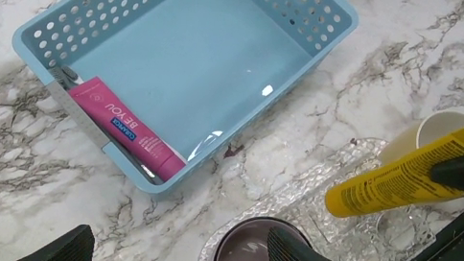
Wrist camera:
Lateral offset direction of the yellow tube near (401, 182) relative to the TCP: left or right? It's right for the yellow tube near (401, 182).
Quick check: fingertips to the pink tube near (94, 96), along the approach axis, how far? 24.9 cm in the pointing direction.
Would lining up on the pink tube near (94, 96) mean heading right? Write 1 for yes and 0 for no. 0
Exercise: find the lateral displacement from the fingertips to the blue basket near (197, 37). 0.7 cm to the right.
